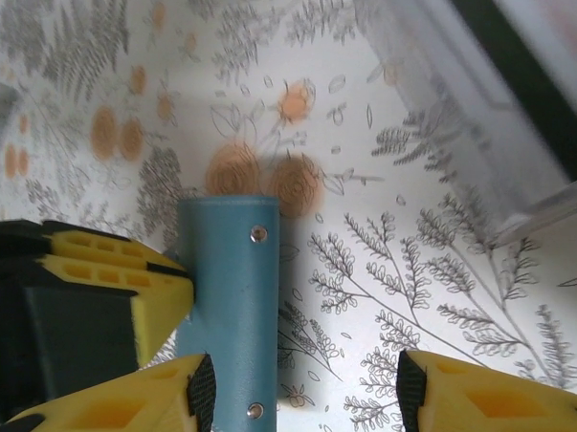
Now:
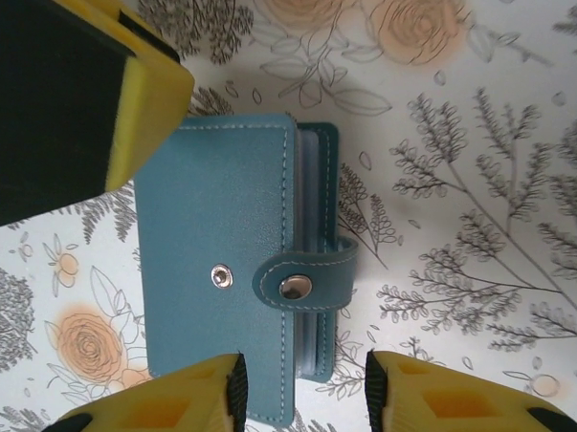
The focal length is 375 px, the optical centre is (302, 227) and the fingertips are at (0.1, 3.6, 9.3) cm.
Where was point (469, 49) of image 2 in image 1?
[328, 191]
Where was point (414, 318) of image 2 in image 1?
[380, 426]
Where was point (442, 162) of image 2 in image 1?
[344, 278]
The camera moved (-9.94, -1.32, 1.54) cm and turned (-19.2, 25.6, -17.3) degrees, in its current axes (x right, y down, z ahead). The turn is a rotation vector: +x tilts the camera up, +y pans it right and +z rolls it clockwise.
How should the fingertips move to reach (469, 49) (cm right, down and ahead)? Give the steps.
Match in image 1: (328, 191)
Lens distortion: small
With the camera's turn undone = (328, 191) rotated by (19.2, -25.6, 17.3) degrees = (182, 30)
Disparity in x = 182 - 469 = -287 px
Pixels from centre = 182 - 302 = -120 px
Depth = (focal length * move right - pixels from centre * move ahead) / disparity = (375 * (-9.94) - (-120) * 1.54) / (-287) = (-3727.5 - (-184.8)) / (-287) = -3542.7 / (-287) = 12.3 cm
Right of the camera = (x - centre x) * depth / focal length = (469 - 302) * 12.3 / 375 = 5.5 cm
Down from the camera = (y - centre y) * depth / focal length = (49 - 227) * 12.3 / 375 = -5.8 cm
Offset = (right, down, depth) - fingertips = (5.5, -5.8, 12.3) - (0.1, 3.6, 9.3) = (5.4, -9.4, 3.0) cm
Between the fingers? no
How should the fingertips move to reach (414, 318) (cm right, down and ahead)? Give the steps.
Match in image 1: (380, 426)
Lens distortion: small
With the camera's turn undone = (380, 426) rotated by (19.2, -25.6, 17.3) degrees = (171, 277)
Disparity in x = 171 - 414 = -243 px
Pixels from centre = 171 - 302 = -131 px
Depth = (focal length * move right - pixels from centre * move ahead) / disparity = (375 * (-9.94) - (-131) * 1.54) / (-243) = (-3727.5 - (-201.74)) / (-243) = -3525.76 / (-243) = 14.5 cm
Right of the camera = (x - centre x) * depth / focal length = (414 - 302) * 14.5 / 375 = 4.3 cm
Down from the camera = (y - centre y) * depth / focal length = (318 - 227) * 14.5 / 375 = 3.5 cm
Offset = (right, down, depth) - fingertips = (4.3, 3.5, 14.5) - (0.1, 3.6, 9.3) = (4.2, -0.1, 5.2) cm
Between the fingers? no
